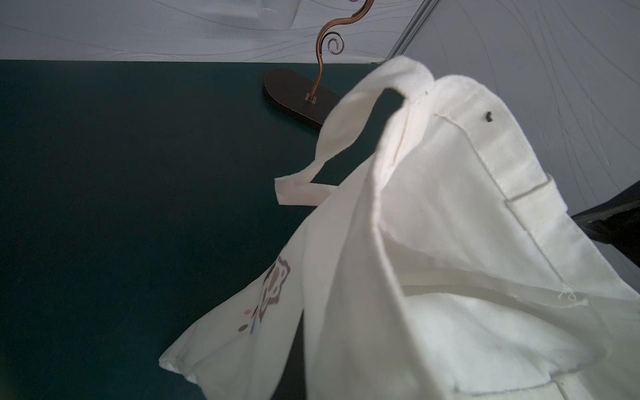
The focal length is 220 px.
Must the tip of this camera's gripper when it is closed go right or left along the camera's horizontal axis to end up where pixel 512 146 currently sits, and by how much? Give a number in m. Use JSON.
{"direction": "right", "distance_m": 0.119}

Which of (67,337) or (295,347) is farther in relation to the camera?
(67,337)

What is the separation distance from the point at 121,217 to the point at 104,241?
0.032 m

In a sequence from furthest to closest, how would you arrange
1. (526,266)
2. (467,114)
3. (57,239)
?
1. (57,239)
2. (526,266)
3. (467,114)

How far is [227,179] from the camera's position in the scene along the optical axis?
37.1 cm

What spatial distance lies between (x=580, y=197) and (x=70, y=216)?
3.132 feet

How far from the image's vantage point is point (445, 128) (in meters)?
0.137

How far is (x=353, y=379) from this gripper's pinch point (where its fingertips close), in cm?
3.5

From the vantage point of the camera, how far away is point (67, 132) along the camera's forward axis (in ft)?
1.018

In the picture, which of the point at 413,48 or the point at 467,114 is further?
the point at 413,48

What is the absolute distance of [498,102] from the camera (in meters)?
0.130

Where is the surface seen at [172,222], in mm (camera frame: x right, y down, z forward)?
(-205, 38, 315)

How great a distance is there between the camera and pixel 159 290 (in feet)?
0.913

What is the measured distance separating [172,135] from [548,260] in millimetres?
471

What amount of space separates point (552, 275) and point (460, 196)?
8.1cm

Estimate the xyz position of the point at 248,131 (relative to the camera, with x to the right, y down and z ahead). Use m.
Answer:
(-0.132, -0.112, 0.428)

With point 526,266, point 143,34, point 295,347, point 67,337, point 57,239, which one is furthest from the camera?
point 143,34

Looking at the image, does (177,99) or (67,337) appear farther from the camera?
(177,99)

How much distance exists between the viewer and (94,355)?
0.771 ft

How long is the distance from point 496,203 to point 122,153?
44.8 centimetres

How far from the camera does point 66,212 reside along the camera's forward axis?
274mm

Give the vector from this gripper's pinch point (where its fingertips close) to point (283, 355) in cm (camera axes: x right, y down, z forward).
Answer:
(-1.4, 1.2, -0.3)

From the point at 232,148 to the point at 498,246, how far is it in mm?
387

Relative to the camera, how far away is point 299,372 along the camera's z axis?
2.47 inches

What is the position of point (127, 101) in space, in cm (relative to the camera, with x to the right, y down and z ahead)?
(-30.8, -14.0, 36.2)

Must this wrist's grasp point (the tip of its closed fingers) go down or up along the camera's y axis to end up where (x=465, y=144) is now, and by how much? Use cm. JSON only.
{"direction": "up", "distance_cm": 7.9}

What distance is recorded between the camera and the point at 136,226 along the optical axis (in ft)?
0.974
